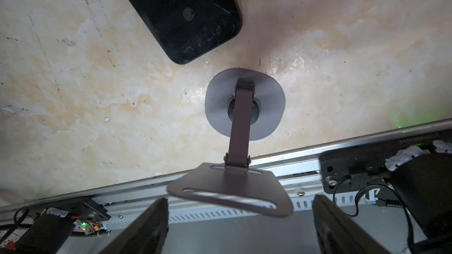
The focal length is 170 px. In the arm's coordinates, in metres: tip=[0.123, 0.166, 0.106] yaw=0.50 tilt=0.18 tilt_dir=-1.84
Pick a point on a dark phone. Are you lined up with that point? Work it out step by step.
Dark phone: at (182, 2)
Where the gripper would land: (245, 162)
Error right in the picture ≈ -0.054 m
Error up in the picture ≈ 0.090 m
Picture right, in the arm's axes = (cos(yaw), sin(yaw)) = (cos(0.50), sin(0.50)) = (0.878, 0.479)
Picture up, in the arm's axes = (-sin(yaw), cos(yaw)) = (-0.479, 0.878)
Move = error right × picture right + error up × picture up = -0.054 × (0.878, 0.479) + 0.090 × (-0.479, 0.878) = (-0.091, 0.053) m
Target = tip + move = (0.123, 0.166) + (-0.091, 0.053) = (0.032, 0.219) m
Distance to move = √((-0.091)² + 0.053²) = 0.105 m
Lined up (within 0.02 m)? 0.105 ≥ 0.02, so no
